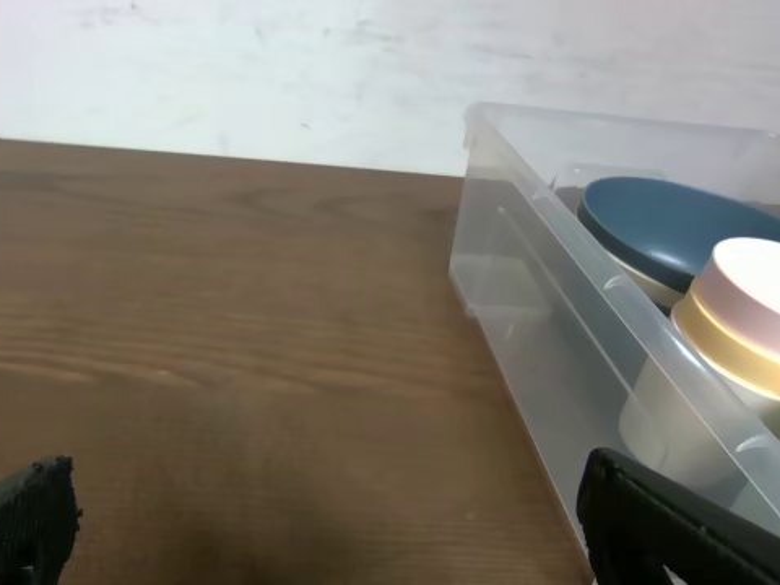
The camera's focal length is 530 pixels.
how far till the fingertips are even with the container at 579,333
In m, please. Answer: Roughly 0.148 m
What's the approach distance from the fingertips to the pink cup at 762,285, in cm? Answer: Roughly 14.1 cm
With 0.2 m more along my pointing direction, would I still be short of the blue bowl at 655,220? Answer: Yes
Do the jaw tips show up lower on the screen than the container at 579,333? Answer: Yes
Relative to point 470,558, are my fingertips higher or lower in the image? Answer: Higher
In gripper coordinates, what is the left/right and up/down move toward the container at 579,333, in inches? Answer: 4.9 in to the right, 2.2 in down
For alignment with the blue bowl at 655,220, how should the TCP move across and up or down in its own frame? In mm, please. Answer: 262 mm to the right, 56 mm down
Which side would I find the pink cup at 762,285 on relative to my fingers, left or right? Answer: Right
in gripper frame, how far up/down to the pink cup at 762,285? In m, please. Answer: 0.027 m down
